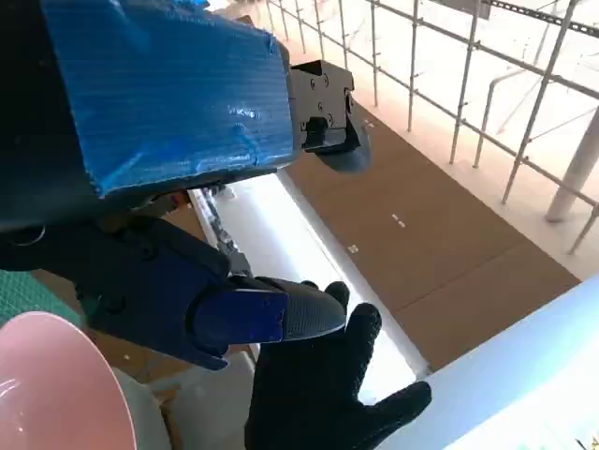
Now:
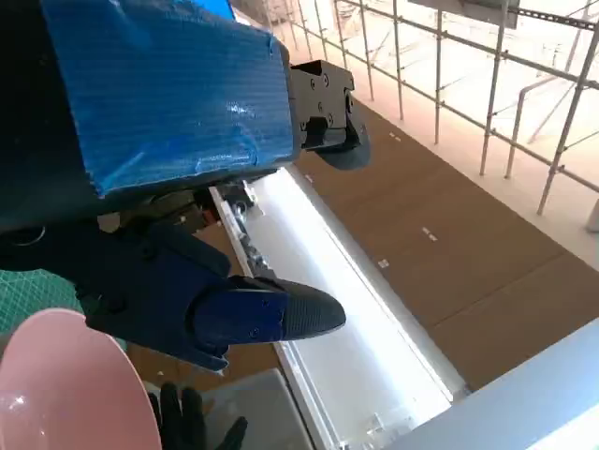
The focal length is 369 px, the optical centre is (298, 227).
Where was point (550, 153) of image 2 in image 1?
[516, 144]
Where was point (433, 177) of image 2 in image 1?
[405, 164]
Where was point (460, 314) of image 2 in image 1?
[425, 299]
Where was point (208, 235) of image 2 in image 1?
[178, 218]
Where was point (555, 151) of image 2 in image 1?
[520, 142]
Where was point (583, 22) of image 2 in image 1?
[551, 17]
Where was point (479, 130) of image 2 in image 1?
[450, 120]
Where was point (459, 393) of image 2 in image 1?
[421, 372]
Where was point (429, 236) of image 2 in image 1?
[398, 223]
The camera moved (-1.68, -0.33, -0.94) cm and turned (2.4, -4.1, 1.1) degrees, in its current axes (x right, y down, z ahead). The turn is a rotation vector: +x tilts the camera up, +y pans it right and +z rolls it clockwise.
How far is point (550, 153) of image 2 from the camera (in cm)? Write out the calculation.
In image 1: (516, 144)
Lens distortion: small
With the camera's turn undone = (516, 144) rotated by (-2.4, 4.1, -1.1) degrees = (549, 152)
Shift in x = 549 - 550 = -1 px, too small to triangulate
Depth by eye ~ 263.3 cm
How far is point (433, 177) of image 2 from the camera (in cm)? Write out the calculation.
In image 1: (405, 164)
Lens distortion: small
With the camera's turn undone = (405, 164) rotated by (-2.4, 4.1, -1.1) degrees = (432, 176)
Shift in x = 432 - 433 = -1 px, too small to triangulate
Depth by eye ~ 262.9 cm
